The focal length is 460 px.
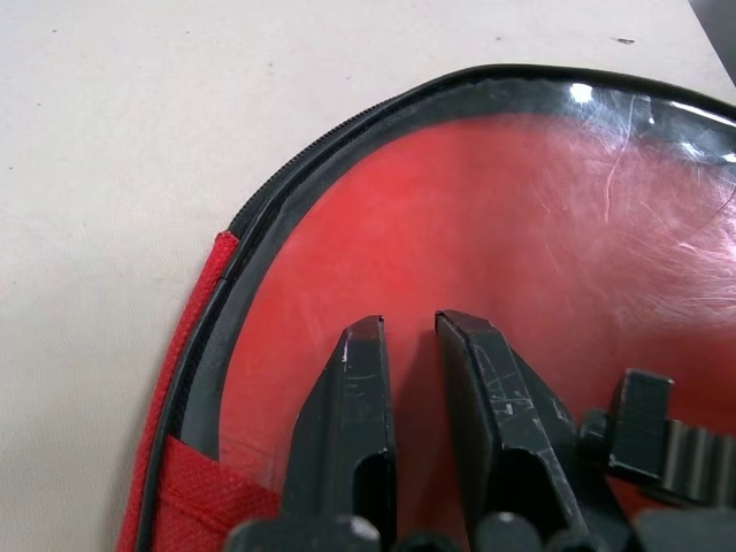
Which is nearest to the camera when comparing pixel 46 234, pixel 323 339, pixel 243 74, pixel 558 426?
pixel 558 426

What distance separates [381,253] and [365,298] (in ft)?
0.04

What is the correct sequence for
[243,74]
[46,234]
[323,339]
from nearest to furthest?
[323,339] < [46,234] < [243,74]

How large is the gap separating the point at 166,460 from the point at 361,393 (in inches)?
1.61

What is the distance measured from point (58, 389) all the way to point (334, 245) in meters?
0.07

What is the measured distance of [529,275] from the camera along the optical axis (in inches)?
4.63

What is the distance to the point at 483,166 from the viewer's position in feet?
0.43

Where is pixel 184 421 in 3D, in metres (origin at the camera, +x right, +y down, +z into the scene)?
(-0.036, 0.029, 0.090)

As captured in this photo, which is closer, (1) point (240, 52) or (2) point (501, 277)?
(2) point (501, 277)

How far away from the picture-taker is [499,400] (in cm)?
6.8

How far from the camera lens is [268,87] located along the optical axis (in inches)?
6.43

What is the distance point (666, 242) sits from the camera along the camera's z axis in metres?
0.12

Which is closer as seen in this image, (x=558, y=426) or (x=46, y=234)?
(x=558, y=426)

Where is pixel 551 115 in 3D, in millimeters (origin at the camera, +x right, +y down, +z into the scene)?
(58, -51, 142)

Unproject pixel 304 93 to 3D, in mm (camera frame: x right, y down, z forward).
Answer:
(-22, -66, 161)

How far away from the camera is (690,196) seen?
5.17 inches

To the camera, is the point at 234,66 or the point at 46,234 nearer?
the point at 46,234

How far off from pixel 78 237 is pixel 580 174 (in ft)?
0.47

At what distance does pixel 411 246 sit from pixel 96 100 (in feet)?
0.40

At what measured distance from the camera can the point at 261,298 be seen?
0.339 ft

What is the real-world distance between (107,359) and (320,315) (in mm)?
53

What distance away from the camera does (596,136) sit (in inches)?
5.48

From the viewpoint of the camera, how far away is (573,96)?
0.476 ft
